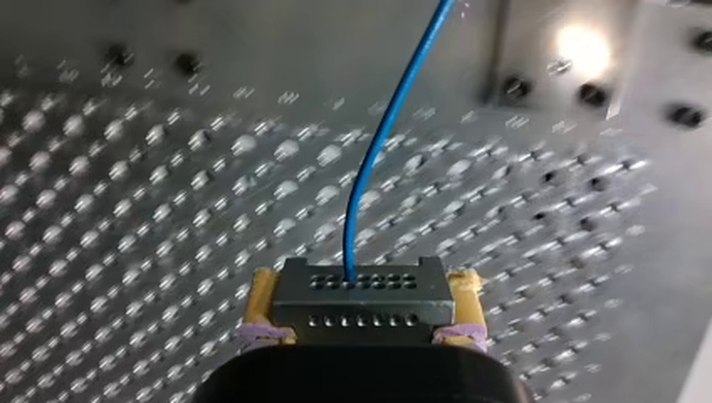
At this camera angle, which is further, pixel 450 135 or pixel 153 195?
pixel 153 195

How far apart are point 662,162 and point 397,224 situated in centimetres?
11.8

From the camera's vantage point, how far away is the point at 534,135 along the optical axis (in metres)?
0.217

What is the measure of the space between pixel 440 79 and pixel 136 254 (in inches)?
6.84

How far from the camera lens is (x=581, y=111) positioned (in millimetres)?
211

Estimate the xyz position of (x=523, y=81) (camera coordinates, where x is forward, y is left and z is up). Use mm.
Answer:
(208, -68, 55)

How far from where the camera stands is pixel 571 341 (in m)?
0.258

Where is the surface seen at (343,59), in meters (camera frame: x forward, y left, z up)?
(0.214, 0.006, 0.066)

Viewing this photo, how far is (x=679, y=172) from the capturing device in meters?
0.220

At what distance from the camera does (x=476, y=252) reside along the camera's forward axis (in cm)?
24.4

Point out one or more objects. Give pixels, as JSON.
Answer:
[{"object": "dark grey connector", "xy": [361, 294]}, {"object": "blue cable", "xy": [380, 143]}]

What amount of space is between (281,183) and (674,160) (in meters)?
0.174

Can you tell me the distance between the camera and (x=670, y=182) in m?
0.222

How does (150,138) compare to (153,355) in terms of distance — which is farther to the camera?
(153,355)

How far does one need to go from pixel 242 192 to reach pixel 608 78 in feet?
0.547

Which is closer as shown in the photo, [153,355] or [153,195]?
[153,195]

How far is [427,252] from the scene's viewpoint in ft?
0.808

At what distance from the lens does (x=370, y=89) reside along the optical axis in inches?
8.58
